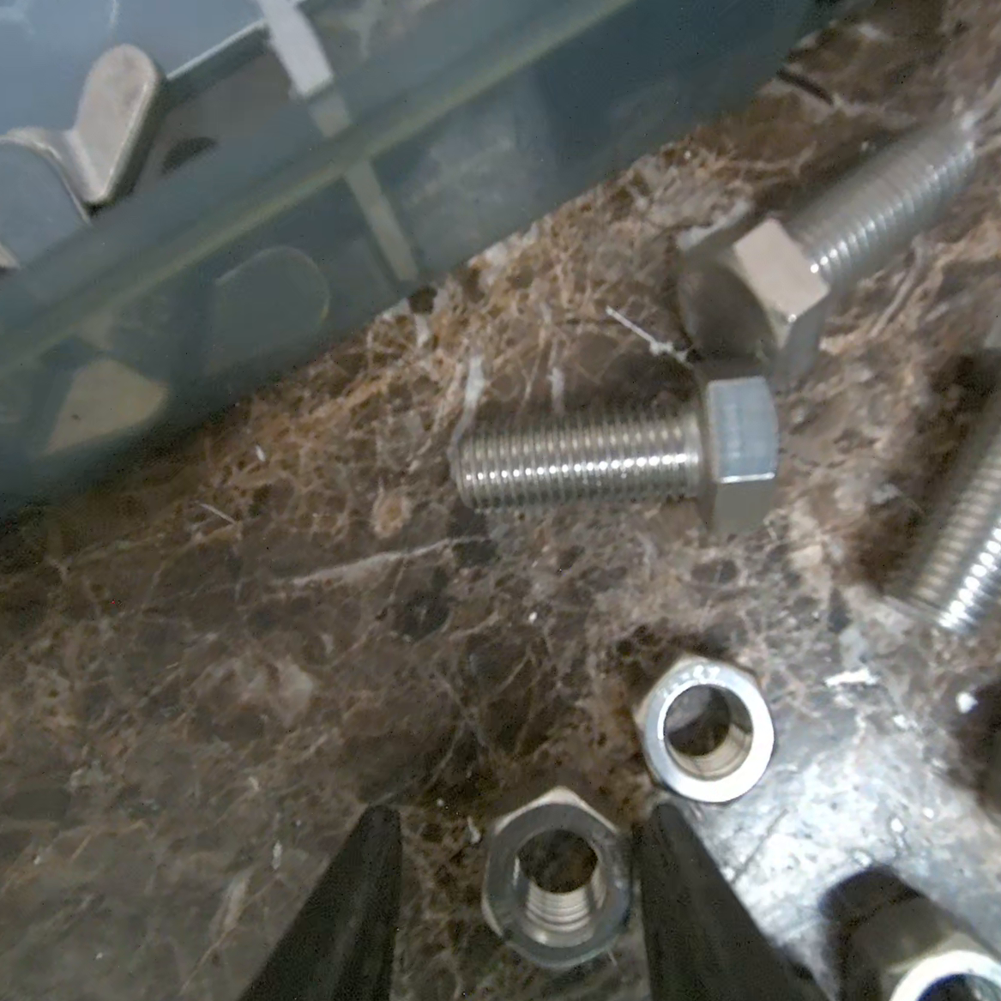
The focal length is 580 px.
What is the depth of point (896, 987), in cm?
8.8
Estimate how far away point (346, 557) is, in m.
0.110
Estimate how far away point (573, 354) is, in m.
0.110
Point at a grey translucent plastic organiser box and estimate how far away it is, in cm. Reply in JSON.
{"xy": [300, 208], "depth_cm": 7.0}
